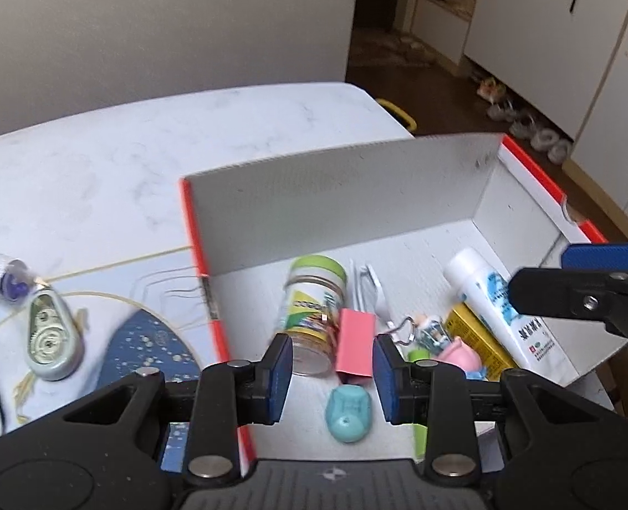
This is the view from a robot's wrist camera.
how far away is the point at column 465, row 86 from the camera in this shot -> Roughly 2354 mm from the viewpoint.
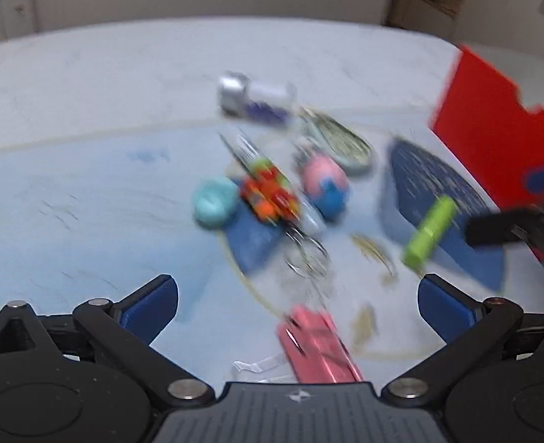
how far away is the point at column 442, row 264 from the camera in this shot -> Roughly 266 mm from the viewpoint.
